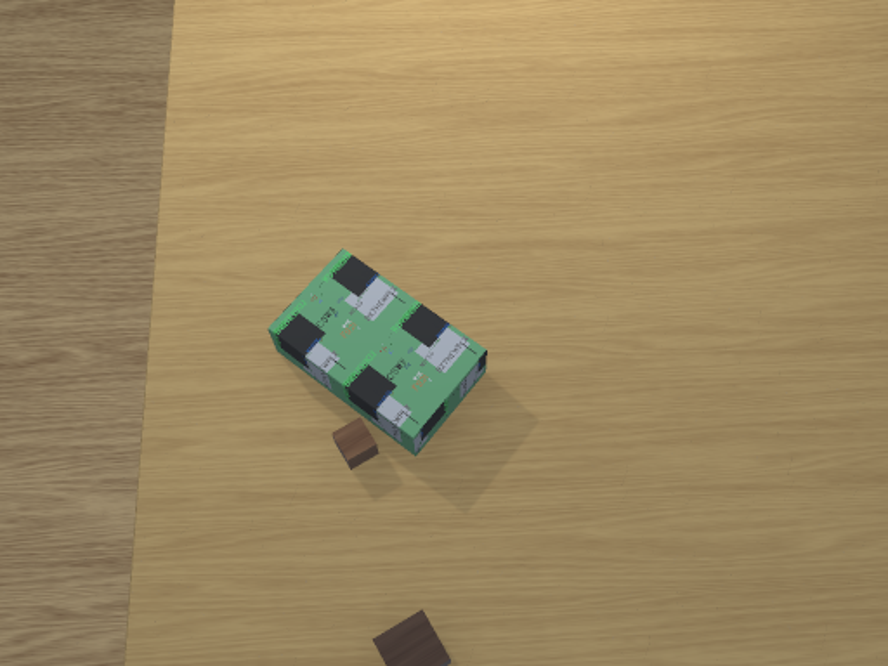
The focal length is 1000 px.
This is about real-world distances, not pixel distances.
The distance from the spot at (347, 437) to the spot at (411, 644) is 218 mm.
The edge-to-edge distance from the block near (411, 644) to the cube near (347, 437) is 169 mm.
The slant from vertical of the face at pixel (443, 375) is 90 degrees.
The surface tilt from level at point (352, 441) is 0 degrees.
